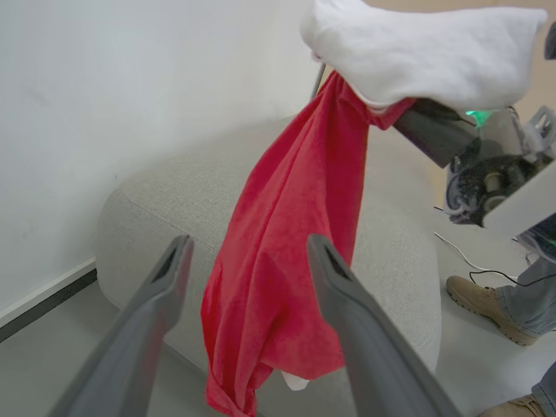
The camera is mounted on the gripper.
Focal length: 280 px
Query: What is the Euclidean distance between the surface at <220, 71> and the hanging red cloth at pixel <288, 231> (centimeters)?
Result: Approximately 73.9 cm
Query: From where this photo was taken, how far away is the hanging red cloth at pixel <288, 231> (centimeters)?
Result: Approximately 16.1 cm
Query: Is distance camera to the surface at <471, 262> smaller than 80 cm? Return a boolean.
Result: False
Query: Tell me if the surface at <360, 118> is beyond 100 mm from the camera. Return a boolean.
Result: True
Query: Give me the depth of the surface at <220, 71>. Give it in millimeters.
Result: Approximately 769 mm
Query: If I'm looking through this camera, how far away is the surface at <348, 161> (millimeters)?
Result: Approximately 175 mm
